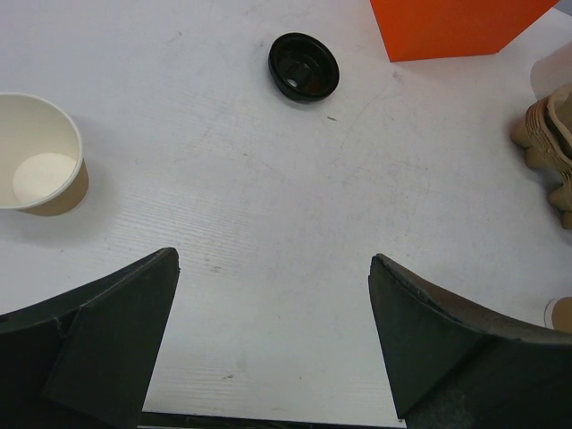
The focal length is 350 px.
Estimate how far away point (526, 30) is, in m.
0.589
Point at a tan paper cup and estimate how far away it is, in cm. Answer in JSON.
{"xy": [45, 180], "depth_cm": 32.8}
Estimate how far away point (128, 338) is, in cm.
10.4
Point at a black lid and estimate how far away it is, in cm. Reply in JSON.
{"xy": [302, 66], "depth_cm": 43.0}
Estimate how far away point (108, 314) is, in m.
0.092
